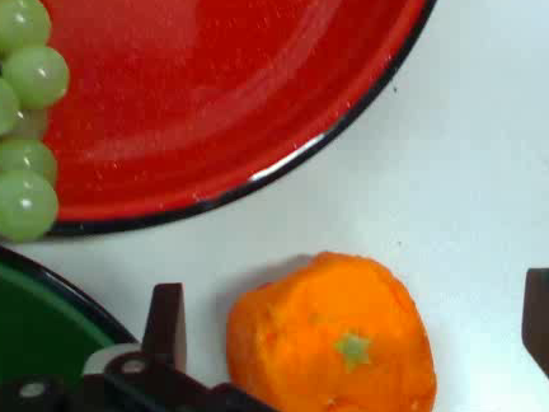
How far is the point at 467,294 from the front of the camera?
26.4cm

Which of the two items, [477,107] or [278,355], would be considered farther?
[477,107]

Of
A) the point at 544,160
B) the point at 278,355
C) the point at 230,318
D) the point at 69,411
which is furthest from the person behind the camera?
the point at 544,160

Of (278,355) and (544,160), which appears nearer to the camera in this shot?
(278,355)

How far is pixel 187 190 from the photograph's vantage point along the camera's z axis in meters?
0.22

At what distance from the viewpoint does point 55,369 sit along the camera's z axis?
0.23 metres

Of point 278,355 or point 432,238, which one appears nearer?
point 278,355

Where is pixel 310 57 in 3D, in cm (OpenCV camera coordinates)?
(1.2, -5.0, 26.0)

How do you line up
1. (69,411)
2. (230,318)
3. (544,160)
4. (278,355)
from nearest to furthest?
(69,411) → (278,355) → (230,318) → (544,160)

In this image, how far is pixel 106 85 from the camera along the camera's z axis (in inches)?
10.14

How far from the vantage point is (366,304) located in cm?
20.9

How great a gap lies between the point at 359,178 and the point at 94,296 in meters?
0.10

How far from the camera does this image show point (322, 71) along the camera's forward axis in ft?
0.83

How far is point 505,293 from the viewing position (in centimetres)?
26.6

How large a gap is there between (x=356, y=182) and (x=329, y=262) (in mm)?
57

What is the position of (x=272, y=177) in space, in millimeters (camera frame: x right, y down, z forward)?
(-1, -9, 229)

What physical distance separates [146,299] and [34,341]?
0.130ft

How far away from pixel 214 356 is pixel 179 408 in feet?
0.43

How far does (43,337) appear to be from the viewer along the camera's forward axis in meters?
0.22

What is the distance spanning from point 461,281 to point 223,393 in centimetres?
16.1

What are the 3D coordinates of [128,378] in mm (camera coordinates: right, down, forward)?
(-25, 30, 132)

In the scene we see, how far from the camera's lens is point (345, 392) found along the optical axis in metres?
0.20

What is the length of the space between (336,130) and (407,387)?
7.7 centimetres
